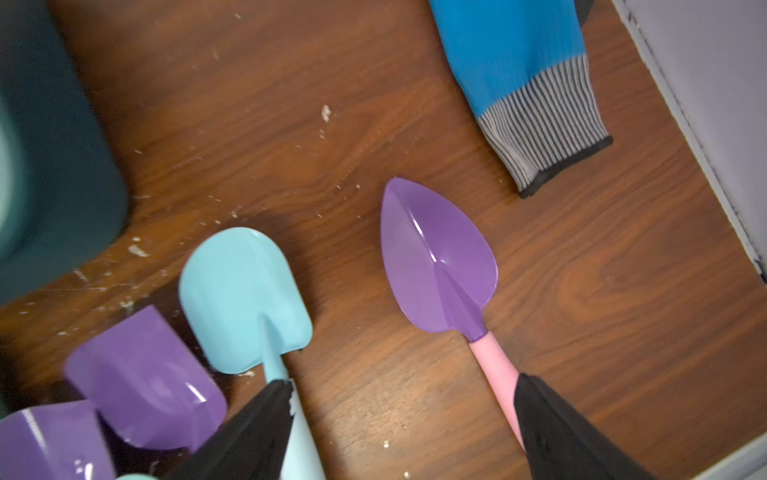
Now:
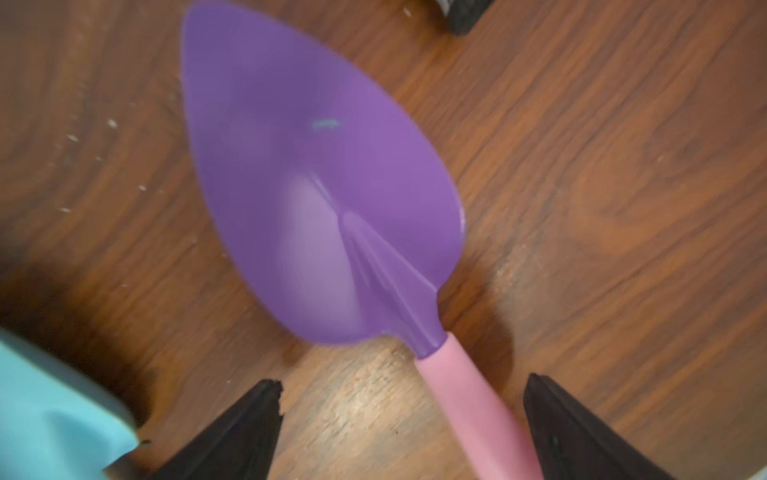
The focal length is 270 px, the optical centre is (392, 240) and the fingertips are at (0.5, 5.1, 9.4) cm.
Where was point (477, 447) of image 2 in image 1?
[506, 397]
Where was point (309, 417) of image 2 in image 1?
[395, 363]
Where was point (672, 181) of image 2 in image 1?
[613, 291]
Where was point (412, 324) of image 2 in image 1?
[469, 322]
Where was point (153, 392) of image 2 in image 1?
[318, 320]
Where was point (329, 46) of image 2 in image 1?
[446, 195]
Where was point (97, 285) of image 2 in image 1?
[316, 254]
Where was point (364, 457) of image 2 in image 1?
[417, 402]
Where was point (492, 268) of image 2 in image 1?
[514, 308]
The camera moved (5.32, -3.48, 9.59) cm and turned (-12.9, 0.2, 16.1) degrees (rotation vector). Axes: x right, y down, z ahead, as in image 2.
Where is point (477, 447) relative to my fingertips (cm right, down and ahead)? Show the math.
Same point in image 1: (506, 397)
Lens distortion: small
Corrected for the turn = (506, 397) rotated by (12.9, -0.2, -16.1) degrees = (523, 291)
Shift in y = 291 - 447 = -156 px
Pixels from centre = 291 - 240 = 51 px
Depth = (focal length * move down - pixels from centre * move ahead) / shift = (270 * (-3.48) - 51 * 9.59) / (-156) = (-939.6 - 489.09) / (-156) = -1428.69 / (-156) = 9.2 cm
Right of the camera: about 2.9 cm
Down from the camera: about 6.6 cm
From the fingertips = (right, down, depth) - fingertips = (2.9, 6.6, 9.2) - (0.5, 5.1, 9.4) = (2.4, 1.5, -0.2) cm
Would the fingertips close on that exact spot? maybe
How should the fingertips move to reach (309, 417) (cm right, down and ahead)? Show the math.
Same point in image 1: (395, 363)
Lens distortion: small
Corrected for the turn = (395, 363) rotated by (12.9, -0.2, -16.1) degrees = (417, 291)
Shift in y = 291 - 417 = -126 px
Pixels from centre = 291 - 240 = 51 px
Depth = (focal length * move down - pixels from centre * move ahead) / shift = (270 * (-3.48) - 51 * 9.59) / (-126) = (-939.6 - 489.09) / (-126) = -1428.69 / (-126) = 11.3 cm
Right of the camera: about -3.5 cm
Down from the camera: about 6.9 cm
From the fingertips = (right, down, depth) - fingertips = (-3.5, 6.9, 11.3) - (0.5, 5.1, 9.4) = (-4.0, 1.8, 1.9) cm
Would the fingertips close on that exact spot? no
